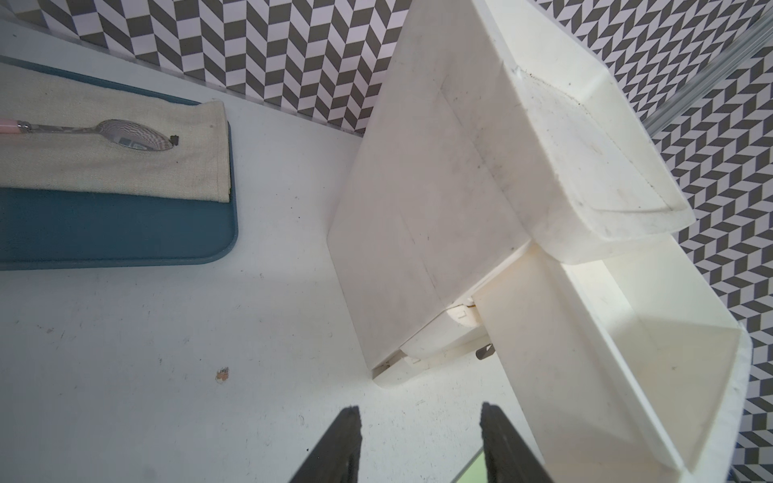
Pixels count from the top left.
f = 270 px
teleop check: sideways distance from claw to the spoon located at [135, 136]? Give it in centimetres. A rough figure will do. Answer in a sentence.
Lining my fingers up with the spoon located at [135, 136] takes a sideways move of 29 centimetres to the left.

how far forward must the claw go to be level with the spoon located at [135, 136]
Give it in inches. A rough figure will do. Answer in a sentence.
The spoon located at [135, 136] lies ahead of the gripper tips, along the gripper axis, by 10 inches.

